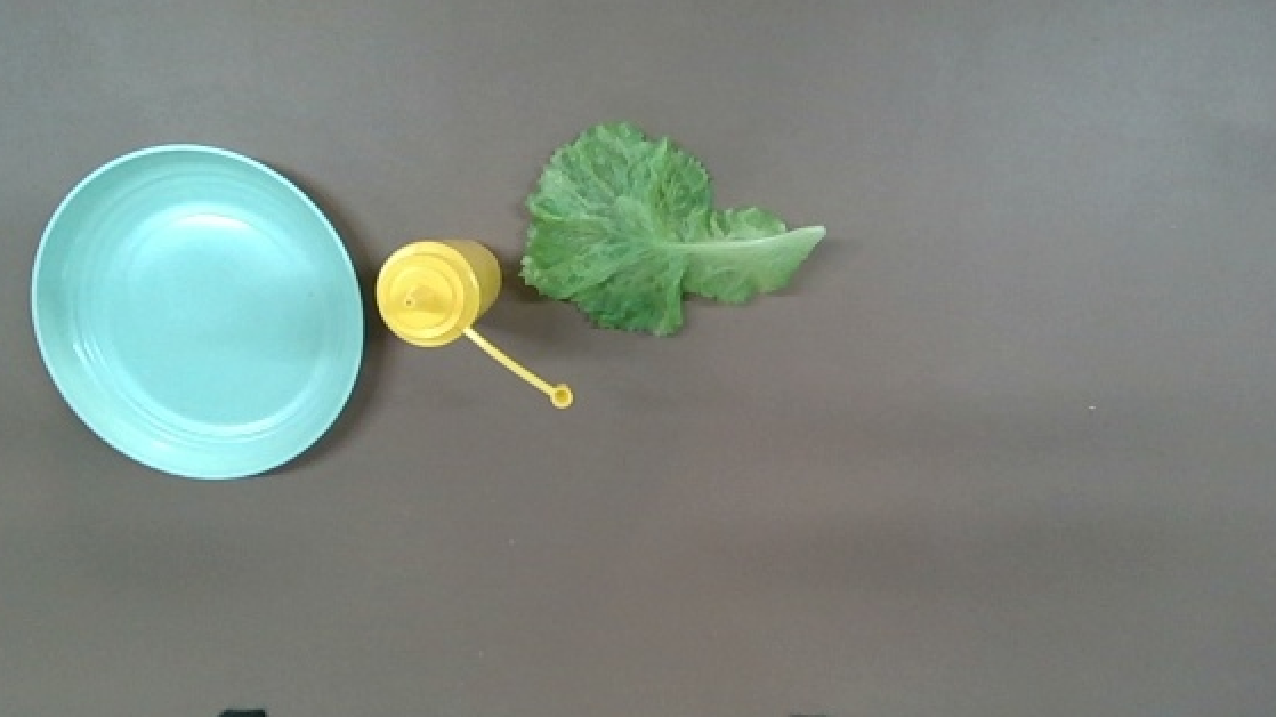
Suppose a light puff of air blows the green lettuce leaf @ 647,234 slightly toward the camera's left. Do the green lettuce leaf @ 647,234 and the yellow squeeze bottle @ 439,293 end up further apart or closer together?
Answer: Closer together
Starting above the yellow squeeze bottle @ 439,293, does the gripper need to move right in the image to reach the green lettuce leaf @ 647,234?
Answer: Yes
